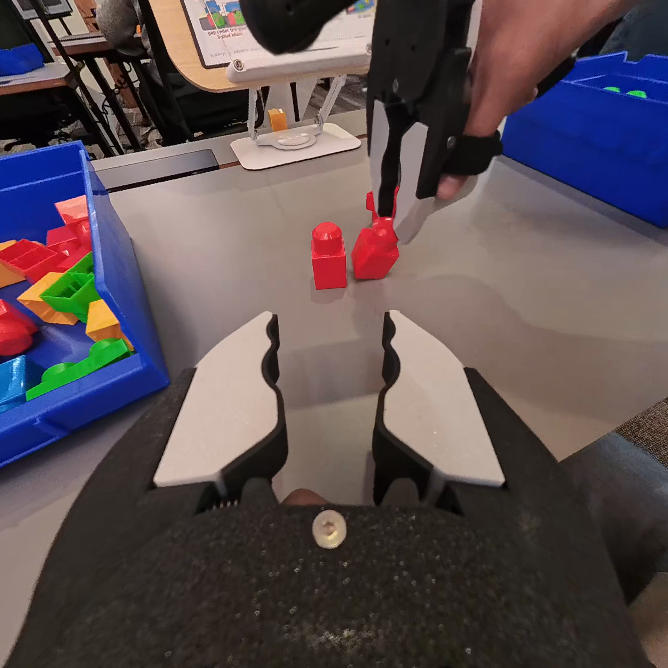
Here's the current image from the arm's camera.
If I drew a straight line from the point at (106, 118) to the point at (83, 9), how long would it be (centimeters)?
approximately 213.9 cm

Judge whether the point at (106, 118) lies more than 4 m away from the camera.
no

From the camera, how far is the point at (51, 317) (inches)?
approximately 10.3 in

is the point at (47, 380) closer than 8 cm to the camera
no

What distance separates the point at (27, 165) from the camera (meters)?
approximately 0.285 m

